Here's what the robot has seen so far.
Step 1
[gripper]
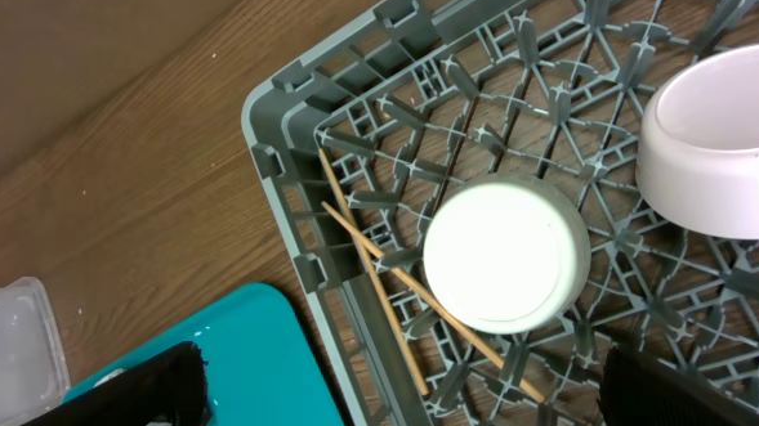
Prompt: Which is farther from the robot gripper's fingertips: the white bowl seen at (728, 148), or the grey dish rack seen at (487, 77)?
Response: grey dish rack

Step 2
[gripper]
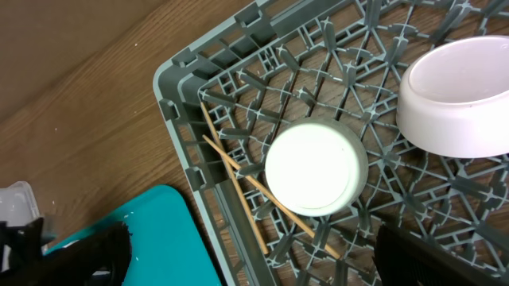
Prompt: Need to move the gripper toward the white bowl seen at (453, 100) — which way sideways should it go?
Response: right

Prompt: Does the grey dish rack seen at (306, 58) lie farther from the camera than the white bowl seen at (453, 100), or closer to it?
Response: farther

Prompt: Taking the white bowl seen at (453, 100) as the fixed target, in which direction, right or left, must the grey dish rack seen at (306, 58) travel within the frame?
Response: right

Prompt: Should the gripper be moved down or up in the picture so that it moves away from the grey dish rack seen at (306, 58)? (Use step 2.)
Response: down

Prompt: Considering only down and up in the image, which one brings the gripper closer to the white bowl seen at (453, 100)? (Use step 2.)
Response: up

